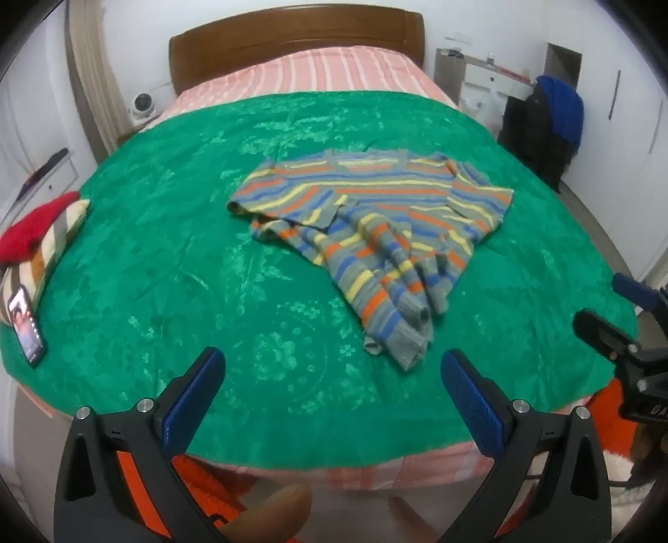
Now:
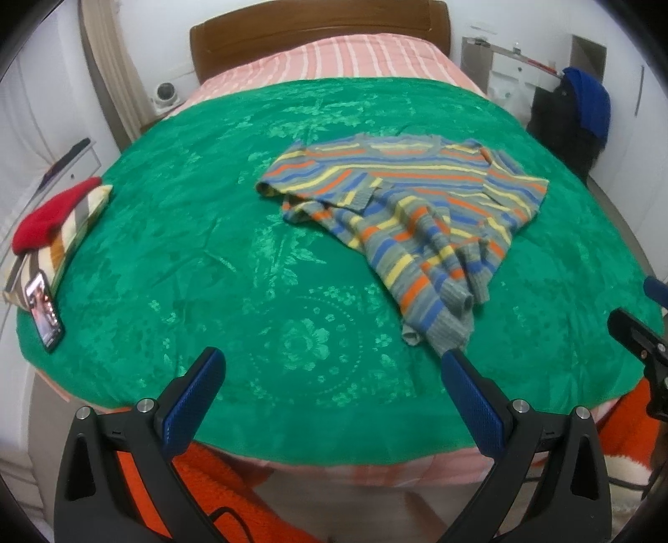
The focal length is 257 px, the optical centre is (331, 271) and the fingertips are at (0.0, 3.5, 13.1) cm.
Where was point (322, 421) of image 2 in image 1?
[295, 428]
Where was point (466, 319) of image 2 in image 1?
[424, 329]
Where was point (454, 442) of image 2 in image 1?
[422, 444]
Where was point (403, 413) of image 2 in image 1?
[370, 418]
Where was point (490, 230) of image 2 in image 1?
[450, 243]
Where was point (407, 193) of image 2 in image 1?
[369, 210]
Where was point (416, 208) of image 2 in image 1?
[377, 225]
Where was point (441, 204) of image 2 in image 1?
[402, 219]
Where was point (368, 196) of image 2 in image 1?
[333, 214]
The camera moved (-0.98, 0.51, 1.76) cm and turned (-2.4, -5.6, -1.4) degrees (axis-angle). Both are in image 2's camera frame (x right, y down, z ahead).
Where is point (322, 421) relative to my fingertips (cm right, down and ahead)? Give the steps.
Match in image 1: (295, 428)
Lens distortion: too large to triangulate
Depth by eye ≈ 18.8 cm
Right of the camera ≈ -0.7 cm
Down from the camera ≈ 12.5 cm
From the fingertips = (right, down, depth) - fingertips = (-0.7, 12.5, 18.8) - (0.0, 3.5, 13.1) = (-0.7, 9.0, 5.7) cm
If I closed now, would that point be between the fingertips? no
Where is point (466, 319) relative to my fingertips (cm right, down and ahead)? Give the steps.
Match in image 1: (424, 329)
Lens distortion: too large to triangulate
Depth by eye ≈ 20.4 cm
Right of the camera ≈ 12.1 cm
Down from the camera ≈ 4.3 cm
From the fingertips = (right, down, depth) - fingertips = (12.1, 4.3, 20.4) - (0.0, 3.5, 13.1) = (12.1, 0.8, 7.3) cm
If I closed now, would that point be between the fingertips? no
